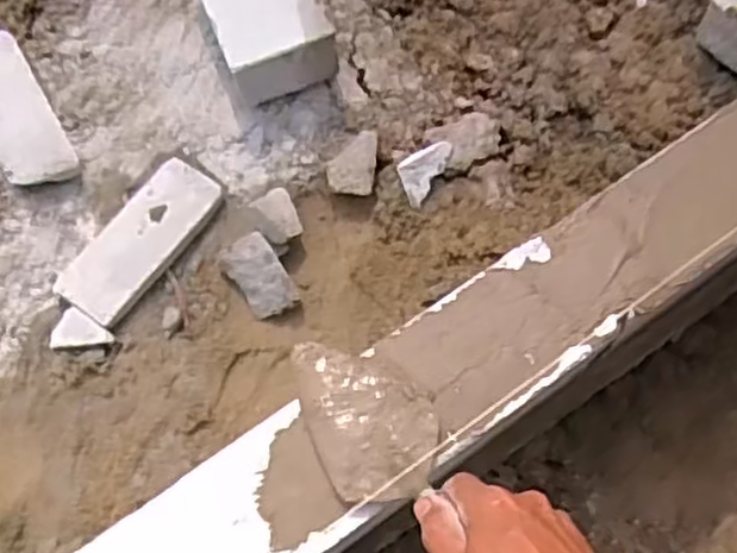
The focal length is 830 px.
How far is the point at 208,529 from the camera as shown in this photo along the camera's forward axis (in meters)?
0.568

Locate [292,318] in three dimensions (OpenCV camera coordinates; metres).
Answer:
(-0.079, 0.043, 0.873)

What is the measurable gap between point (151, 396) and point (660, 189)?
51.8 centimetres

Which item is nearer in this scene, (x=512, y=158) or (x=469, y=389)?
(x=469, y=389)

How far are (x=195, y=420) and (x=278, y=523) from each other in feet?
0.893

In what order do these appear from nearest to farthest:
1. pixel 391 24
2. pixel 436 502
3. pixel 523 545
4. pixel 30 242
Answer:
pixel 523 545 < pixel 436 502 < pixel 30 242 < pixel 391 24

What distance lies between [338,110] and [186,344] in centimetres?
30.1

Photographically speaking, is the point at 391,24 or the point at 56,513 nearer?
the point at 56,513

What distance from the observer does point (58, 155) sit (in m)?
0.882

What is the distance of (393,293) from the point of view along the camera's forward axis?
867 mm

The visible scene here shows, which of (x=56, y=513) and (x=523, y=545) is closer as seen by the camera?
(x=523, y=545)

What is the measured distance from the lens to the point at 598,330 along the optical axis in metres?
0.605

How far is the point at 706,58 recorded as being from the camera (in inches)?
42.44

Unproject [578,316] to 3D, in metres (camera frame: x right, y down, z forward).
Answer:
(0.154, 0.030, 0.604)

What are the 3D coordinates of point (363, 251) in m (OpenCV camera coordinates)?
(-0.005, -0.027, 0.886)

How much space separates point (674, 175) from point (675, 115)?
49.7 cm

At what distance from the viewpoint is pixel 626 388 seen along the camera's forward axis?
87.4 centimetres

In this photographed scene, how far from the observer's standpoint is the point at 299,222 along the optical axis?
875 mm

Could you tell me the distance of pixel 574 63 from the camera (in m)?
1.072

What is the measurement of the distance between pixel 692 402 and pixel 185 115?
25.14 inches

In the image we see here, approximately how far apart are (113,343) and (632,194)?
51.8 cm

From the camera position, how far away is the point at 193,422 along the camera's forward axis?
0.819m

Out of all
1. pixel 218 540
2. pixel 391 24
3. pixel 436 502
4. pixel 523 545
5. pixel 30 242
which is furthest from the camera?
pixel 391 24
